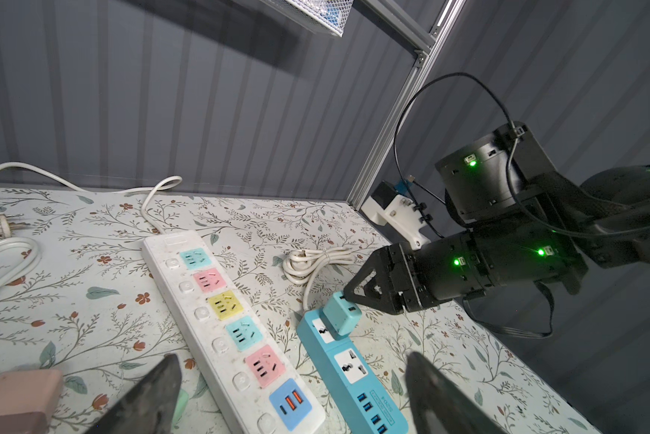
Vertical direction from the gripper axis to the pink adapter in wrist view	down
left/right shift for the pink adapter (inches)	left 8.2
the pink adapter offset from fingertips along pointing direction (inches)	2.2
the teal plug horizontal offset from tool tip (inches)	right 2.4
